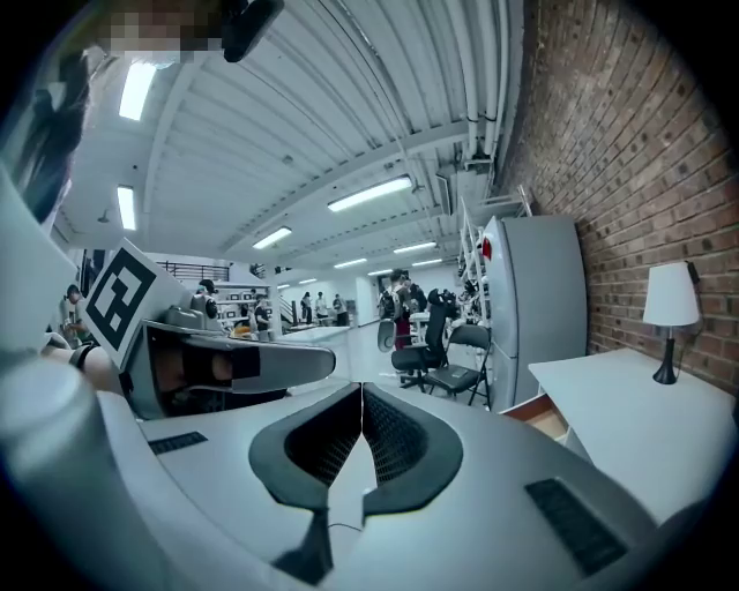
**Which object lies further away from the lens, the spot at pixel (308, 229) or the spot at pixel (469, 217)?**
The spot at pixel (308, 229).

**Can you tell if the spot at pixel (483, 335) is closer to the camera than the spot at pixel (216, 278)?**
Yes.

**Let me know the depth of the spot at pixel (504, 157).**
133 cm.

**Work out how far the spot at pixel (389, 231) is from the camera's viewpoint.**
378 cm.

